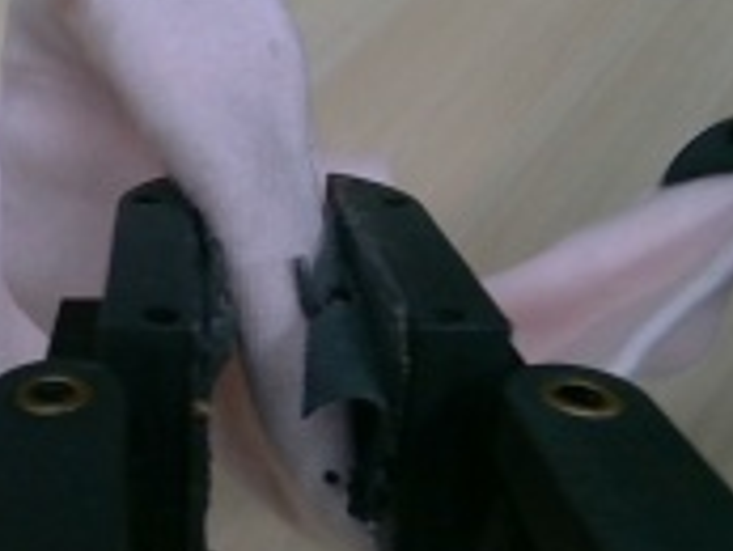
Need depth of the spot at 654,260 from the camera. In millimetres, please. 122 mm
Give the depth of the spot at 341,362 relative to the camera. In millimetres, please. 90 mm
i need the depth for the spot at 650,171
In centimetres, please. 24.6 cm
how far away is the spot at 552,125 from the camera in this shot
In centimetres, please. 24.5 cm
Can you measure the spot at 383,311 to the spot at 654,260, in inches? 1.9 in
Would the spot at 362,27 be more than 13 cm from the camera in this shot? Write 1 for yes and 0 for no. 1
